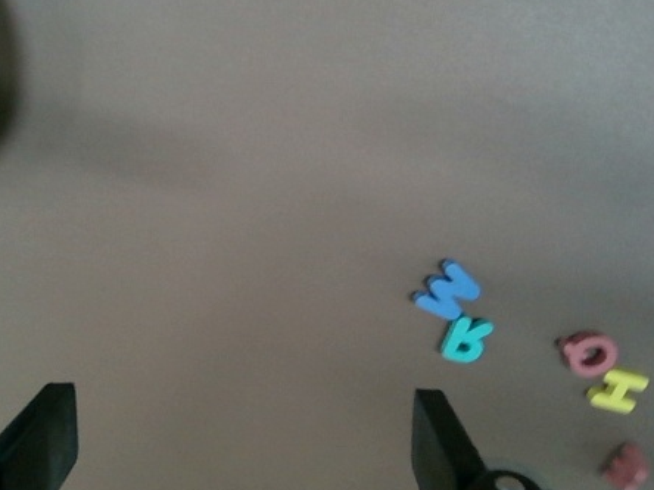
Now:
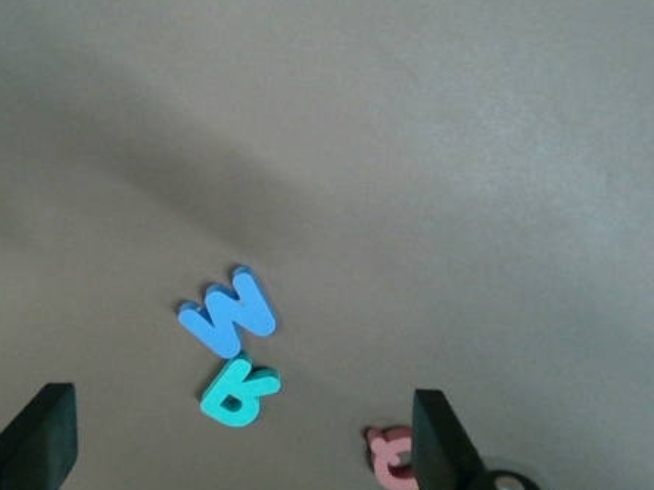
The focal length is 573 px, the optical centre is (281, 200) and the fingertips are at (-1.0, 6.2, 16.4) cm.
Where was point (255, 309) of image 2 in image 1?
[464, 283]
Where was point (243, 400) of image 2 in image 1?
[471, 343]
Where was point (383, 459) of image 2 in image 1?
[575, 357]
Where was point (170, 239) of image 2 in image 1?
[396, 256]
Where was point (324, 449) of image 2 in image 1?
[532, 361]
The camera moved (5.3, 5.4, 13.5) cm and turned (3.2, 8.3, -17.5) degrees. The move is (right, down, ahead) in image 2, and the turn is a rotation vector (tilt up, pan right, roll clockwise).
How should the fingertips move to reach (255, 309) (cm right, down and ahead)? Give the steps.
Same point in image 1: (464, 283)
Lens distortion: small
With the camera's turn undone = (464, 283) rotated by (-3.2, -8.3, 17.5) degrees = (342, 350)
Disparity in x = 342 - 255 = 87 px
Pixels from centre = 342 - 281 = 61 px
Depth = (focal length * move right - pixels from centre * move ahead) / disparity = (573 * 5.3 - 61 * 13.5) / 87 = (3036.9 - 823.5) / 87 = 2213.4 / 87 = 25.4 cm
Right of the camera = (x - centre x) * depth / focal length = (255 - 281) * 25.4 / 573 = -1.2 cm
Down from the camera = (y - centre y) * depth / focal length = (309 - 200) * 25.4 / 573 = 4.8 cm
Offset = (right, down, depth) - fingertips = (-1.2, 4.8, 25.4) - (-1.0, 6.2, 16.4) = (-0.2, -1.4, 9.0) cm
Would closing now pinch that exact spot? no
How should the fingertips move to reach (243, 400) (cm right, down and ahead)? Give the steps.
Same point in image 1: (471, 343)
Lens distortion: small
With the camera's turn undone = (471, 343) rotated by (-3.2, -8.3, 17.5) degrees = (331, 410)
Disparity in x = 331 - 243 = 88 px
Pixels from centre = 331 - 281 = 50 px
Depth = (focal length * move right - pixels from centre * move ahead) / disparity = (573 * 5.3 - 50 * 13.5) / 88 = (3036.9 - 675) / 88 = 2361.9 / 88 = 26.8 cm
Right of the camera = (x - centre x) * depth / focal length = (243 - 281) * 26.8 / 573 = -1.8 cm
Down from the camera = (y - centre y) * depth / focal length = (400 - 200) * 26.8 / 573 = 9.4 cm
Offset = (right, down, depth) - fingertips = (-1.8, 9.4, 26.8) - (-1.0, 6.2, 16.4) = (-0.8, 3.2, 10.4) cm
Would closing now pinch that exact spot? no
